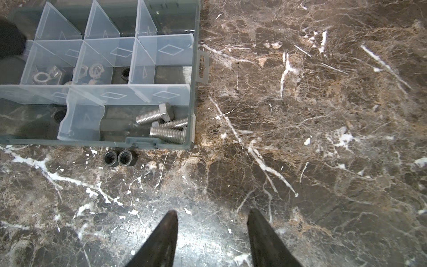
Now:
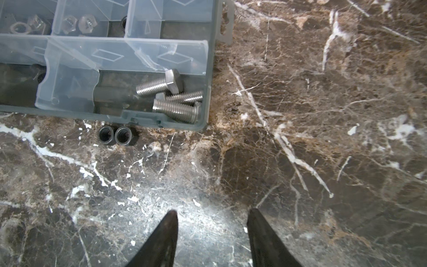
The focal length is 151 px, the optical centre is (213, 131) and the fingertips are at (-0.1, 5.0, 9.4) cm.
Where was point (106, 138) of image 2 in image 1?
[110, 161]
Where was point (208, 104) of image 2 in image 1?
[193, 128]
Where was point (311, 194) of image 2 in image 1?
[280, 195]
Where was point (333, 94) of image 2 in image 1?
[290, 114]
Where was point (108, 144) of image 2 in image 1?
[111, 166]
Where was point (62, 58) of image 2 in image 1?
[78, 100]
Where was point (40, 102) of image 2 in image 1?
[61, 135]
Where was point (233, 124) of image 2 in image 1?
[215, 143]
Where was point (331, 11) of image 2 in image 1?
[283, 53]
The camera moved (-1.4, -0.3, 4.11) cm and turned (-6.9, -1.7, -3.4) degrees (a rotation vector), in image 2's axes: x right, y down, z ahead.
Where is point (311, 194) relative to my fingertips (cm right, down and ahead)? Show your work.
Same point in image 1: (280, 195)
Lens distortion: small
Without the rotation = (280, 195) rotated by (6.9, 1.7, 3.4) degrees = (279, 179)
Shift in x = 279 − 311 = -32 px
Pixels from centre = 279 − 213 = 66 px
Depth = (focal length × move right − pixels from centre × move ahead) / shift = (151 × (-1.4) − 66 × 4.11) / (-32) = (-211.4 − 271.26) / (-32) = -482.66 / (-32) = 15.1 cm
Right of the camera ≈ 9.8 cm
Down from the camera ≈ 5.9 cm
Offset = (right, down, depth) − fingertips = (9.8, 5.9, 15.1) − (-0.1, 5.0, 9.4) = (9.9, 0.9, 5.7) cm
Would closing now pinch that exact spot? no
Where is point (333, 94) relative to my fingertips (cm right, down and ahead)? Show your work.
Same point in image 1: (290, 114)
Lens distortion: small
Without the rotation = (290, 114) rotated by (6.9, 1.7, 3.4) degrees = (299, 100)
Shift in x = 299 − 333 = -34 px
Pixels from centre = 299 − 213 = 86 px
Depth = (focal length × move right − pixels from centre × move ahead) / shift = (151 × (-1.4) − 86 × 4.11) / (-34) = (-211.4 − 353.46) / (-34) = -564.86 / (-34) = 16.6 cm
Right of the camera ≈ 13.3 cm
Down from the camera ≈ -3.9 cm
Offset = (right, down, depth) − fingertips = (13.3, -3.9, 16.6) − (-0.1, 5.0, 9.4) = (13.4, -8.9, 7.2) cm
Would closing now pinch that exact spot? no
